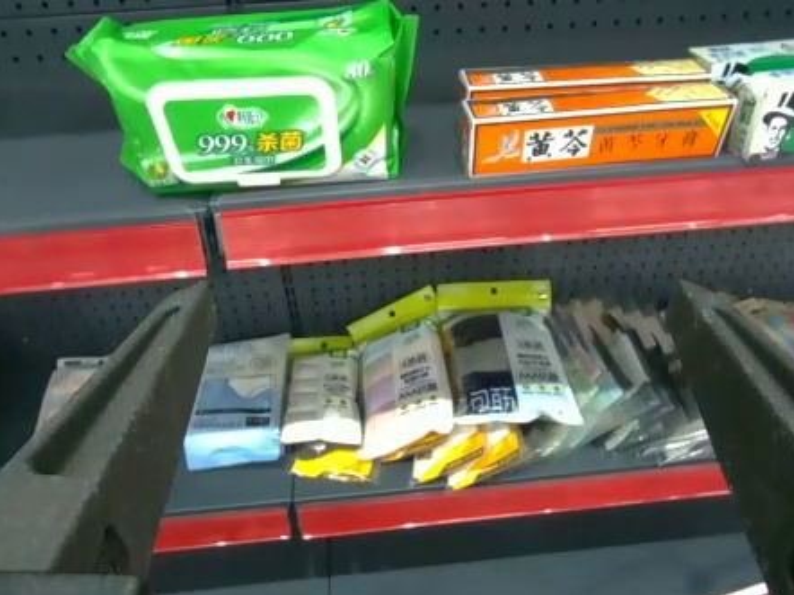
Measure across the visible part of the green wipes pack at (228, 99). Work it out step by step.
Physical size ~ 18.3 cm
Endpoints: (115, 107), (407, 88)
Apparent size = sqrt((407 - 115)**2 + (107 - 88)**2) = 293 px
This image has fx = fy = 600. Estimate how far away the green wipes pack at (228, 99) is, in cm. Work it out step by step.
Distance = focal length * physical size / apparent size = 600 * 18.3 / 293 = 37.5 cm
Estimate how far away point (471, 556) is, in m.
1.055
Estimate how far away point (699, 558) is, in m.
1.042
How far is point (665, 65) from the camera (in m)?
0.463
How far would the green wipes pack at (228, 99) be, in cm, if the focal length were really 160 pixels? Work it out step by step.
Distance = focal length * physical size / apparent size = 160 * 18.3 / 293 = 10.0 cm
